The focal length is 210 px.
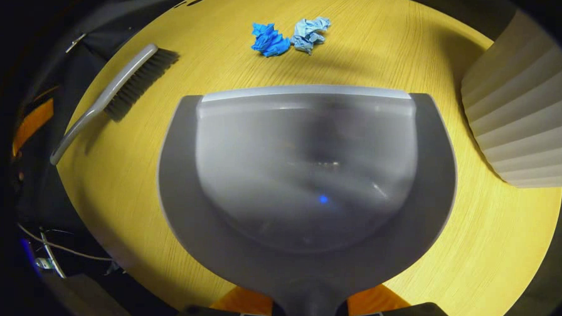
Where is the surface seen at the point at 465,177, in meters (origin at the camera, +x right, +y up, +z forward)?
(0.179, -0.016, 0.134)

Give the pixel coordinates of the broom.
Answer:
(116,93)

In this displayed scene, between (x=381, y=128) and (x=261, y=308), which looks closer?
(x=261, y=308)

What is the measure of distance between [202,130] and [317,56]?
6.06 inches

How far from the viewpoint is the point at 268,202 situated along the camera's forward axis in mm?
143

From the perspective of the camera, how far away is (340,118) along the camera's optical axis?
14.8cm

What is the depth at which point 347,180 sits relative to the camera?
140mm

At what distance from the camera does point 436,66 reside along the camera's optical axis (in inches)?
6.71

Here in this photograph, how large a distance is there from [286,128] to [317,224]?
0.085m

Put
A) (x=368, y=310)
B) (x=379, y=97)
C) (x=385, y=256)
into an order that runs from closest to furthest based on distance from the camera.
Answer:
(x=368, y=310) < (x=385, y=256) < (x=379, y=97)

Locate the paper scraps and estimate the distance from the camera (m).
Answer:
(270, 41), 0.195 m

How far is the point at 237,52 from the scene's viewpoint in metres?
0.224

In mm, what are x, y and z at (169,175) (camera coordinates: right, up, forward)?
(-78, -11, 123)

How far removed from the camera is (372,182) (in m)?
0.137

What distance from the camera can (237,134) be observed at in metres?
0.157

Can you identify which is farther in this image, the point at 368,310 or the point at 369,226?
the point at 369,226

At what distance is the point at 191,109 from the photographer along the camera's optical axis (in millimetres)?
154

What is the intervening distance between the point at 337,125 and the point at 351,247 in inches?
4.11

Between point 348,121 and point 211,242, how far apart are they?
139mm

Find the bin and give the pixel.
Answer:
[537, 128]

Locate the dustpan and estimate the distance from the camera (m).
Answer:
(308, 178), 0.145 m
